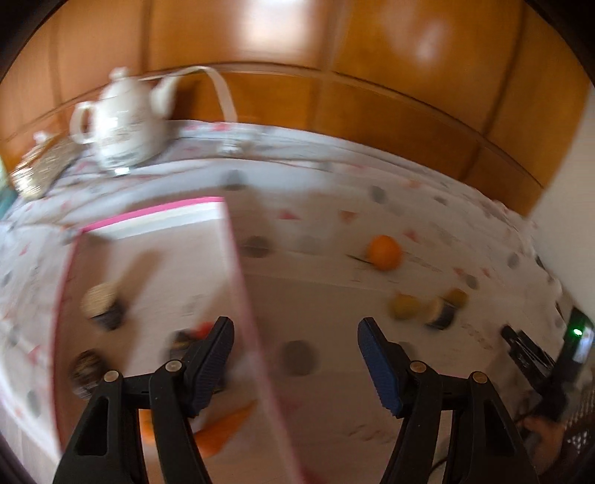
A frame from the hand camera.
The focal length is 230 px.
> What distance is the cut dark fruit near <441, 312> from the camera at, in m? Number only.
0.193
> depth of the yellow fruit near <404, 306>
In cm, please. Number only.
20.4
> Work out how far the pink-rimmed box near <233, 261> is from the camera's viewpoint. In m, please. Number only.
0.185
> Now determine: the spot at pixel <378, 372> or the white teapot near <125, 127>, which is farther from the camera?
white teapot near <125, 127>
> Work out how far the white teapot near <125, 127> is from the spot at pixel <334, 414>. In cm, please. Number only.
45.5
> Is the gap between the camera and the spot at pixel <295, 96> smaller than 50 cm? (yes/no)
yes
